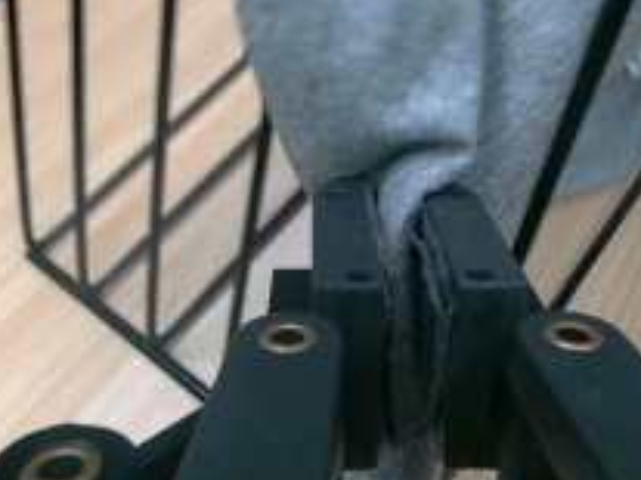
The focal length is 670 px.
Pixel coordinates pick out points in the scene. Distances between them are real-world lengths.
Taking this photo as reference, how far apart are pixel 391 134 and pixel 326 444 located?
2.66 inches

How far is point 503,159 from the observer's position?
12.5 centimetres

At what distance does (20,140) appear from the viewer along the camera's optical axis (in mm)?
247

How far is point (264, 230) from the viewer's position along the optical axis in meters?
0.24

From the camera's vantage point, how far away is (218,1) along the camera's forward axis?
12.05 inches

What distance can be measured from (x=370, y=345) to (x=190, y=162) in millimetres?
184

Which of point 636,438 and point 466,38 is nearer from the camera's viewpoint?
point 636,438

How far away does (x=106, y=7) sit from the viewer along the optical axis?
313 millimetres

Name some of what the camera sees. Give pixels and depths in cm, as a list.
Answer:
- grey cloth (413,60): 11.7 cm

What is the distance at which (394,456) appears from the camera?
100 mm

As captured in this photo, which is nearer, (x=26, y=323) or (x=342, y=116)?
(x=342, y=116)

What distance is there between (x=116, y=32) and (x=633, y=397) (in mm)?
289

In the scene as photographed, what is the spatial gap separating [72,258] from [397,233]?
0.17 m

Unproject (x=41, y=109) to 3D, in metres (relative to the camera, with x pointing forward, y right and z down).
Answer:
(0.281, -0.115, -0.054)

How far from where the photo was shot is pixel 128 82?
0.28 meters

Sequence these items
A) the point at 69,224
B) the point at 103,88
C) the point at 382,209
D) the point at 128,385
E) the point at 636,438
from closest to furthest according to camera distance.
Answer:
1. the point at 636,438
2. the point at 382,209
3. the point at 128,385
4. the point at 69,224
5. the point at 103,88

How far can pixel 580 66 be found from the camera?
0.13m

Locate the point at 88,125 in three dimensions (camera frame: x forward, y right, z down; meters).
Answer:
(0.274, -0.093, -0.046)
